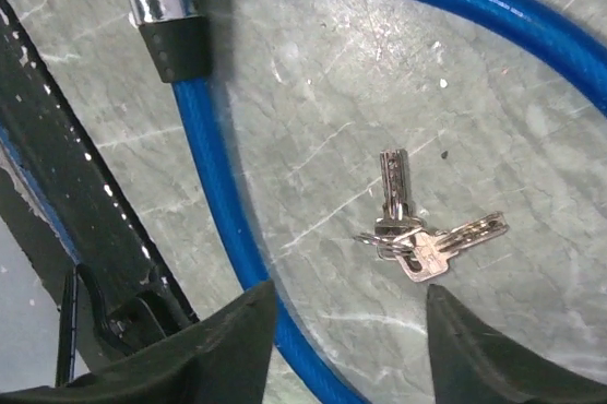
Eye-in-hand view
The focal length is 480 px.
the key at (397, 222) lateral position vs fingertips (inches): right: 0.7
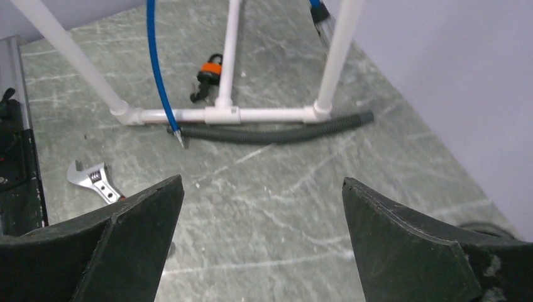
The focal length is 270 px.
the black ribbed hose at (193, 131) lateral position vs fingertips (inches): left: 5.6
